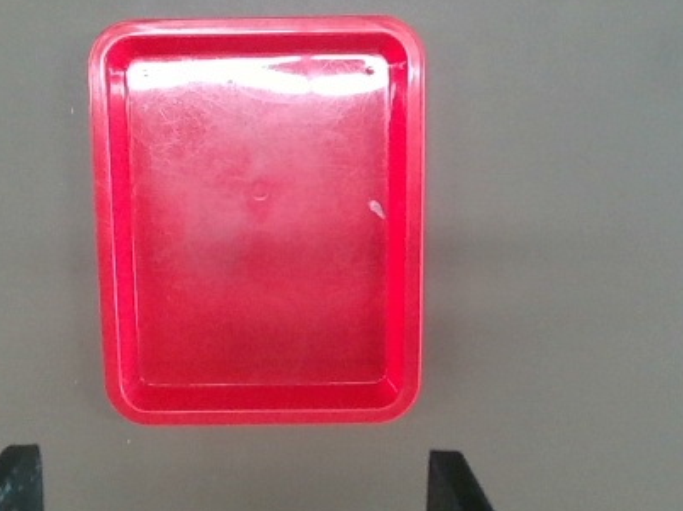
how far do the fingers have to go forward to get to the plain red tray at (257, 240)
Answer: 0.403 metres
